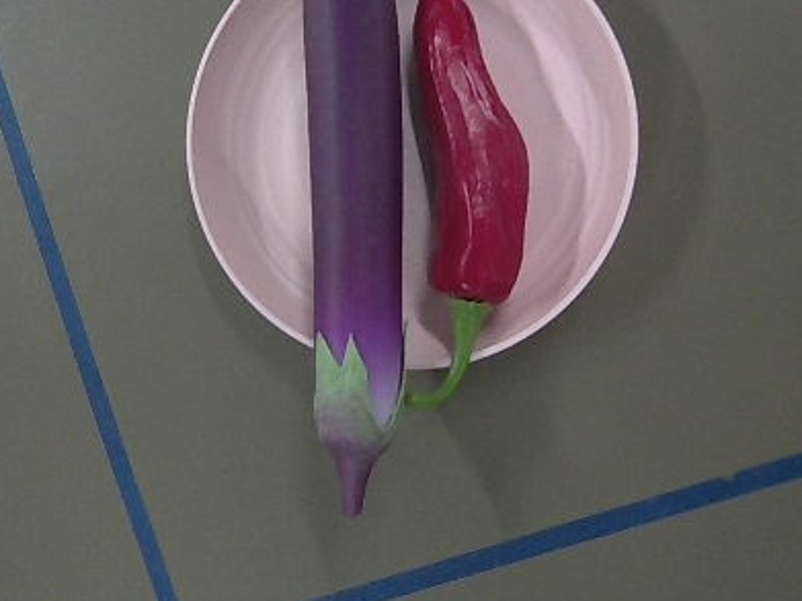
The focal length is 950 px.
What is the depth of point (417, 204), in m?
0.43
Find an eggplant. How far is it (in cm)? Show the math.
Position in the image: (349, 17)
Edges: (313, 206), (401, 204)
Apparent span = sqrt((401 - 313)^2 + (206 - 204)^2) = 88 px
Real span: about 3.8 cm
Distance = focal length * real span / apparent span = 950 * 3.8 / 88 = 41.0 cm
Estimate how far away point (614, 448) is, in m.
0.42
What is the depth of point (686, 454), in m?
0.42
